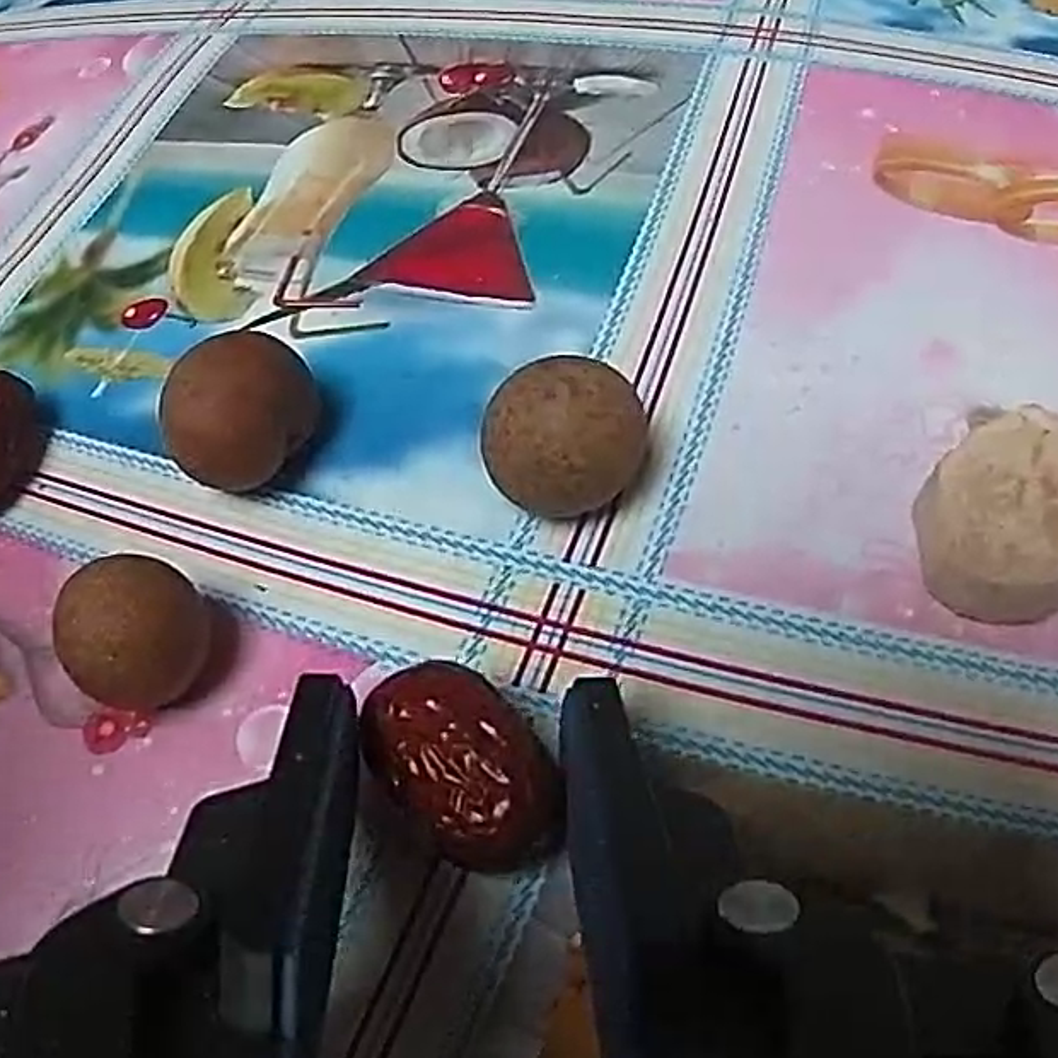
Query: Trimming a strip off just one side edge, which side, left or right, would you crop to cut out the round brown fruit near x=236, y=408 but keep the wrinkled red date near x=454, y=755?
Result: Left
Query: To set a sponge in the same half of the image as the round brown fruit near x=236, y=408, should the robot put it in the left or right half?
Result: Left
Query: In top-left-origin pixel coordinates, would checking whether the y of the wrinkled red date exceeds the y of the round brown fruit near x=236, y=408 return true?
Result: Yes
